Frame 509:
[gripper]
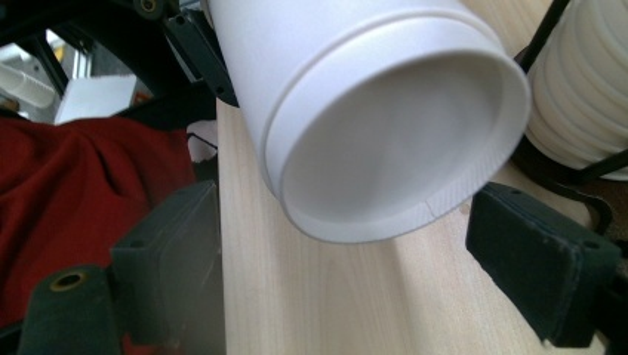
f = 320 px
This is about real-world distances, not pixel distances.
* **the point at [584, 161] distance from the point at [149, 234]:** 18 centimeters.
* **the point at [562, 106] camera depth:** 14 centimeters.
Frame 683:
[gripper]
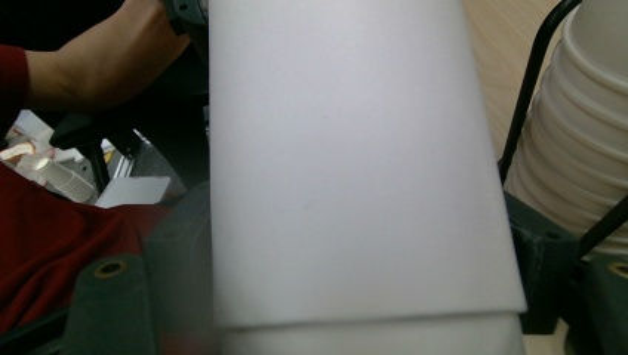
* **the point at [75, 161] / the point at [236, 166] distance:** 169 centimeters.
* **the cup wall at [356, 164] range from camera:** 6 centimeters.
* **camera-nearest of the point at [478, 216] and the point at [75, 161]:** The point at [478, 216].
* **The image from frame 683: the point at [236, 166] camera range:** 6 centimeters.
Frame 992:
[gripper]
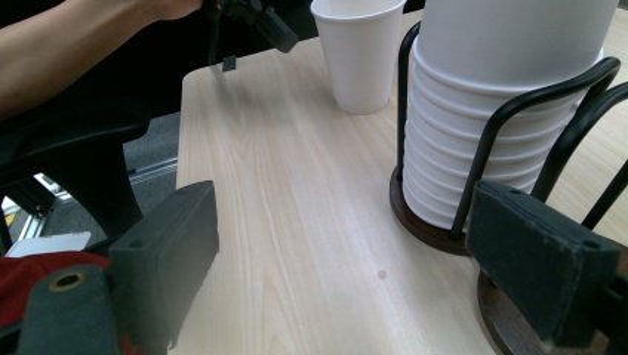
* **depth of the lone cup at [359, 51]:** 30 centimeters.
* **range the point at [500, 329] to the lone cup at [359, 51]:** 24 centimeters.
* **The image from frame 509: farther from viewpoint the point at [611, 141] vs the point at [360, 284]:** The point at [360, 284].
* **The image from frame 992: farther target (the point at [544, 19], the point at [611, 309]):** The point at [544, 19].
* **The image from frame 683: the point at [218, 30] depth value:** 7 centimeters.
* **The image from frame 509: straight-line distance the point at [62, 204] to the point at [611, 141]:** 35 centimeters.
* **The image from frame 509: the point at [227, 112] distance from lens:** 24 centimeters.
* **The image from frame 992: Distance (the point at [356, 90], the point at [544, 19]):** 21 centimeters.
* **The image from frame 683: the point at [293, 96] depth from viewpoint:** 6 centimeters.
